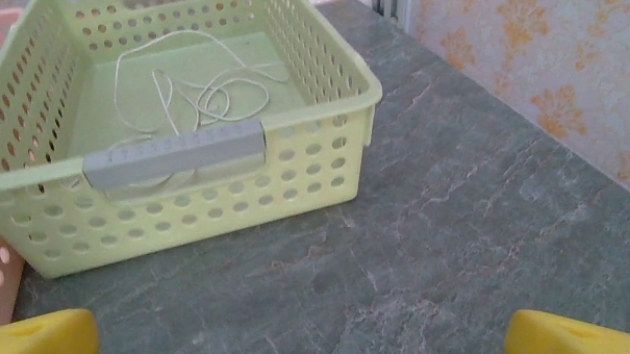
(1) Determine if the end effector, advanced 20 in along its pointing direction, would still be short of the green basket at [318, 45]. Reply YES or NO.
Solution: NO
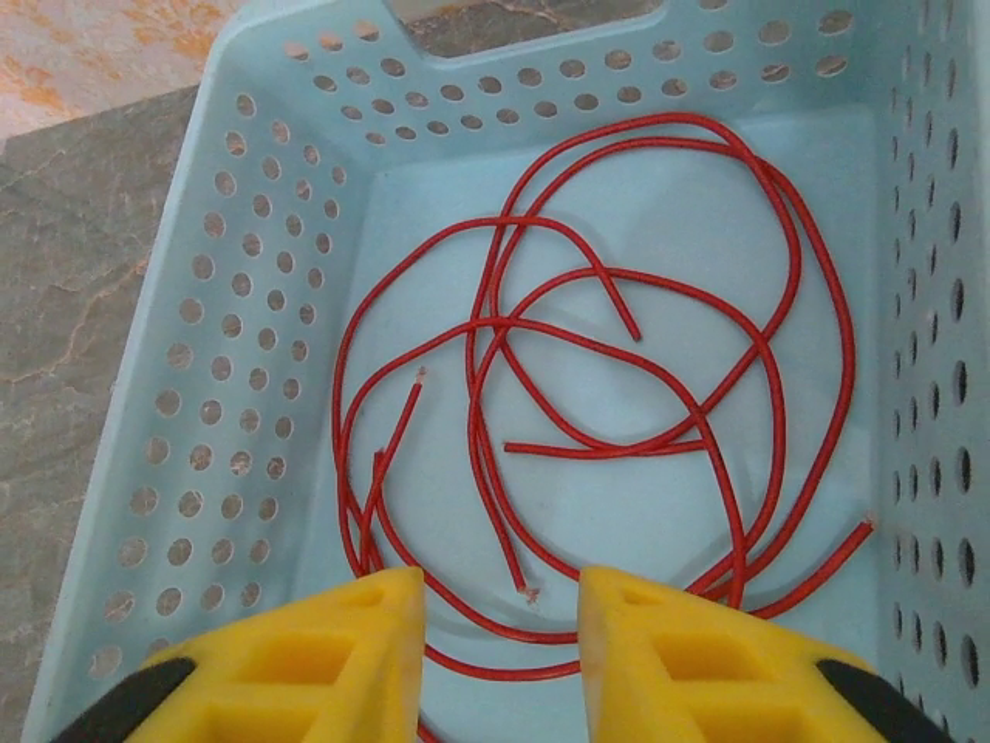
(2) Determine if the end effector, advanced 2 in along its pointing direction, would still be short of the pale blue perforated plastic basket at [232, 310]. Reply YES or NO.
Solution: YES
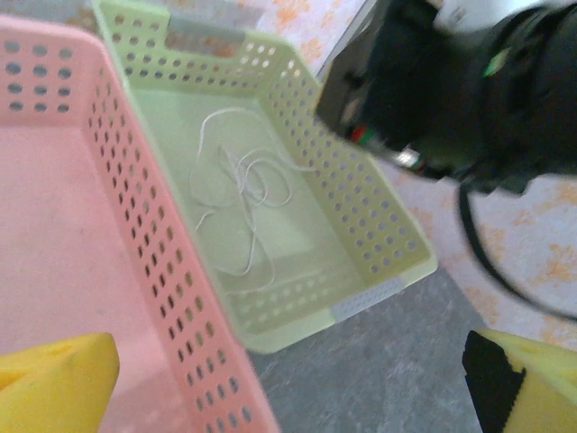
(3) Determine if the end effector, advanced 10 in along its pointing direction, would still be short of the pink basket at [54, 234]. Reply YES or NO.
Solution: NO
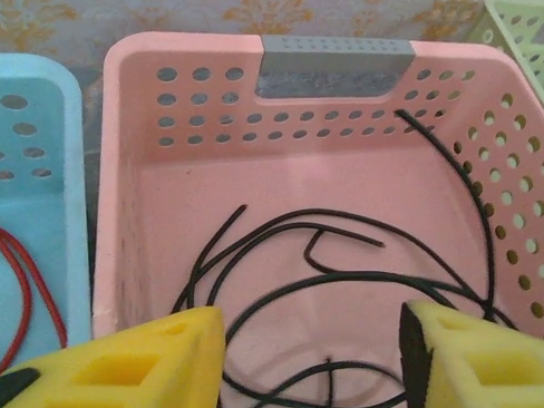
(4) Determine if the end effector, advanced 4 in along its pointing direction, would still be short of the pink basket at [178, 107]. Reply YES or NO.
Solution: YES
